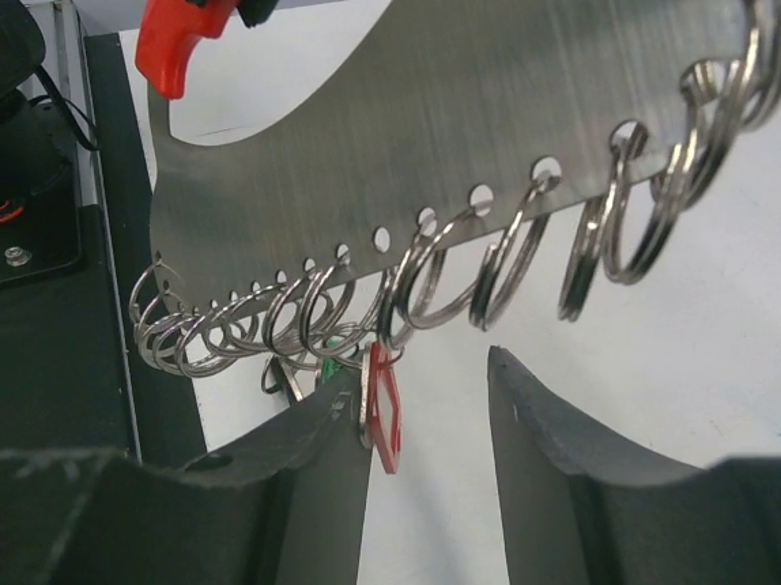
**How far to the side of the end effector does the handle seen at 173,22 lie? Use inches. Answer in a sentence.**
To line the gripper up with the handle seen at 173,22, it needs to move 2.3in left.

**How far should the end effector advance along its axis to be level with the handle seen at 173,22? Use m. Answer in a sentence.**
The approach-axis offset between the TCP and the handle seen at 173,22 is 0.042m.

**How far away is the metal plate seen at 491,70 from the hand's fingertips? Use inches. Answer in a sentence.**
The distance separating the metal plate seen at 491,70 from the fingertips is 3.6in.

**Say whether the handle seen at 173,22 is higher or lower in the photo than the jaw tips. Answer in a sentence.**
The handle seen at 173,22 is higher in the photo.

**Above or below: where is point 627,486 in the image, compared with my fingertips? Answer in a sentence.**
In the image, point 627,486 is below the fingertips.

